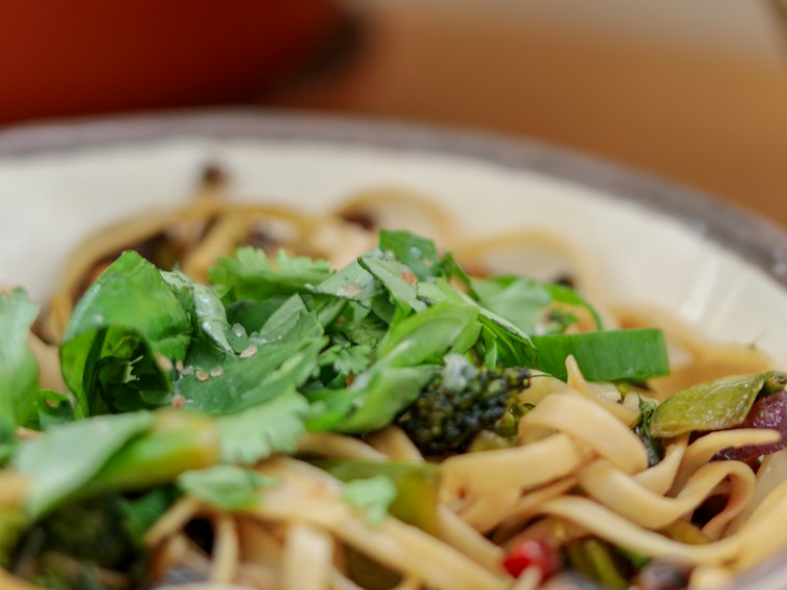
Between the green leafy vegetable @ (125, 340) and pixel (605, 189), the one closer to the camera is the green leafy vegetable @ (125, 340).
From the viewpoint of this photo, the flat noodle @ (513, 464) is forty-nine centimetres away.
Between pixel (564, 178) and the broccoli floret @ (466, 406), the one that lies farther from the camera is pixel (564, 178).
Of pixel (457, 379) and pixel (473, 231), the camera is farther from pixel (473, 231).
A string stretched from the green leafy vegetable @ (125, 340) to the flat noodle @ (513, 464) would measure eight centimetres.
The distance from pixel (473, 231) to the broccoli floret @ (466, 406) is twelve centimetres.
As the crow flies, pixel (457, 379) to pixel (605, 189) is eleven centimetres.
